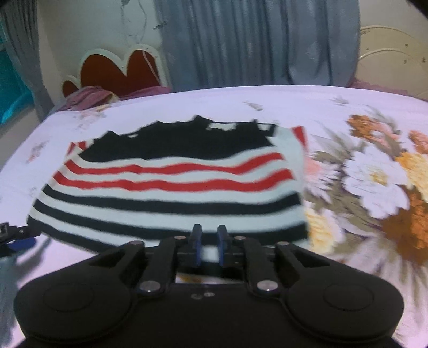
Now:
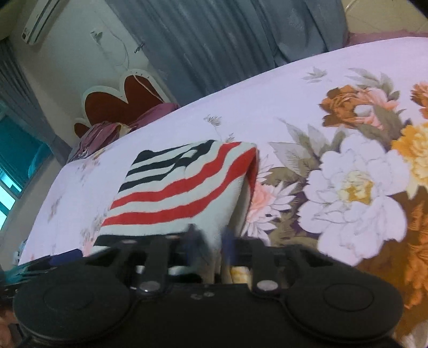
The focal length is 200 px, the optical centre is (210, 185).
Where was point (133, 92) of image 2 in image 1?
[135, 67]
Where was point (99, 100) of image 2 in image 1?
[98, 64]
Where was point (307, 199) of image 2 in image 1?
[347, 175]
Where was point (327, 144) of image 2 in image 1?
[354, 146]
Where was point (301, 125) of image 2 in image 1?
[334, 130]
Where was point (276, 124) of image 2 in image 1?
[314, 123]
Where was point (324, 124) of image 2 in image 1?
[350, 134]
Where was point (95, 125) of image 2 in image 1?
[87, 87]
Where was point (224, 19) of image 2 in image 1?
[249, 29]
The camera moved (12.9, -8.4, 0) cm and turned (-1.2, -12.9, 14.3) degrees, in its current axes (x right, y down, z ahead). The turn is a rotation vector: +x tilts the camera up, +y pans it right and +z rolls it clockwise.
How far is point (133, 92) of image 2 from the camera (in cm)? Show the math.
In image 1: (135, 67)
Lens distortion: too large to triangulate
Depth by eye ~ 153.9 cm
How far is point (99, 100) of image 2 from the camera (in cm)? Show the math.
In image 1: (98, 64)
Lens distortion: too large to triangulate
Depth by eye ~ 164.7 cm
